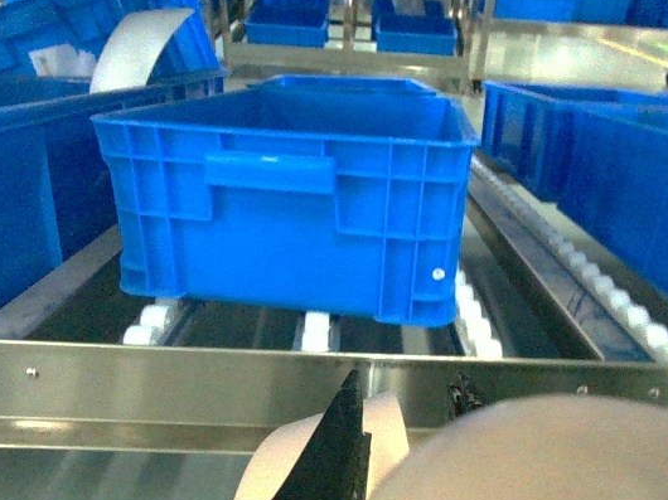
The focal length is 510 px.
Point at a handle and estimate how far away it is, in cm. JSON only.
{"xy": [231, 169], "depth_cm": 38.5}
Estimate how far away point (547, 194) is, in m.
0.852
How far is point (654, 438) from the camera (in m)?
0.071
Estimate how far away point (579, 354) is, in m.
0.420
